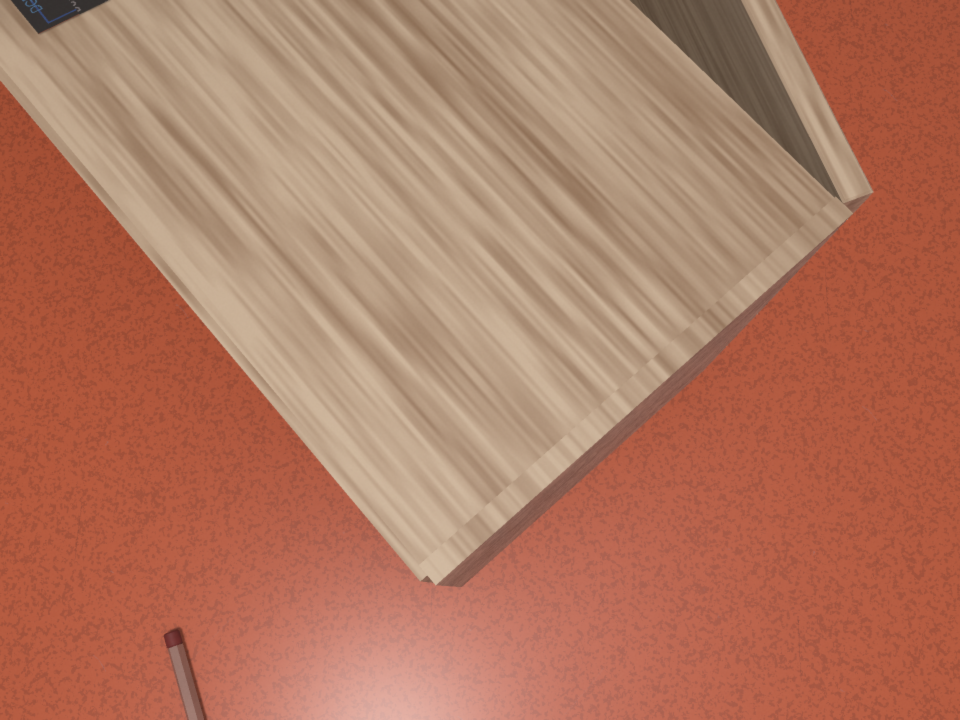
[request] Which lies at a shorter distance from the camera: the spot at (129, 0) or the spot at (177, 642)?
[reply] spot at (129, 0)
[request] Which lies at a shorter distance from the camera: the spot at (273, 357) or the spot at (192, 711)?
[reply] spot at (273, 357)
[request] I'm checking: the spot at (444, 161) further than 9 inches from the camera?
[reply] yes
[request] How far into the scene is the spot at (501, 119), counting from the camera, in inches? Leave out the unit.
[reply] 16.2
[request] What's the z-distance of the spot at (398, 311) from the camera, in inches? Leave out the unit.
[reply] 15.4
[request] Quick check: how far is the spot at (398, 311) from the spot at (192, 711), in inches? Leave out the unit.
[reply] 14.8
